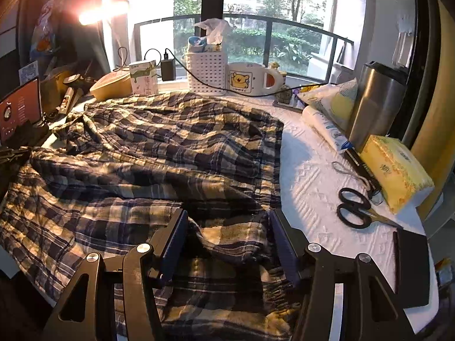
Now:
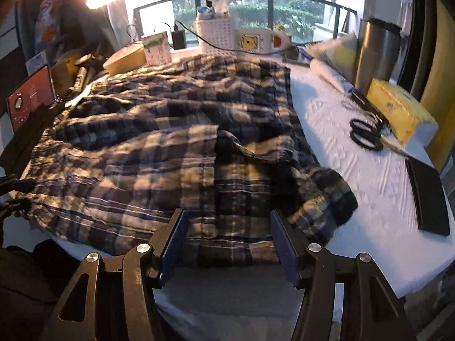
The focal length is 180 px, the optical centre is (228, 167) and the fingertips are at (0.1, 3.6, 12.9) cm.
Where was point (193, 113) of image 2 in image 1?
[159, 184]
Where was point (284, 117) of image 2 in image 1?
[264, 197]
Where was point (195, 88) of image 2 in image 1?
[178, 141]
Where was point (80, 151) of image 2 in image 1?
[53, 197]
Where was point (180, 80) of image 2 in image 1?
[164, 127]
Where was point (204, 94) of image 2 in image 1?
[182, 153]
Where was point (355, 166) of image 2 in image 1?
[336, 250]
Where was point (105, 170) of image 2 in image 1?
[76, 236]
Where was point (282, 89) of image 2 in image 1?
[270, 153]
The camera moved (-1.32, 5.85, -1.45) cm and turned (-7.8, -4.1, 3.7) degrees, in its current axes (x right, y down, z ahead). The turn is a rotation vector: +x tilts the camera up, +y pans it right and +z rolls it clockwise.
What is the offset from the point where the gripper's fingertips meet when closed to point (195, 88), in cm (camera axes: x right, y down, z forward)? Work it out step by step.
Match in image 1: (178, 141)
Lens distortion: too large to triangulate
Depth by eye ≈ 25.7 cm
Right of the camera ≈ -5.1 cm
Down from the camera ≈ -12.2 cm
From the fingertips = (right, down, depth) - fingertips = (-5.1, -12.2, 25.7) - (0.1, 3.6, 12.9) = (-5.2, -15.8, 12.8) cm
Would the fingertips close on that exact spot? no
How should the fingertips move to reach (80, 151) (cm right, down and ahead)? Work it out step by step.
Match in image 1: (53, 197)
Lens distortion: too large to triangulate
Depth by eye ≈ 19.3 cm
Right of the camera ≈ -21.3 cm
Down from the camera ≈ -2.3 cm
From the fingertips = (right, down, depth) - fingertips = (-21.3, -2.3, 19.3) - (0.1, 3.6, 12.9) = (-21.4, -5.9, 6.4) cm
Would the fingertips close on that exact spot? no
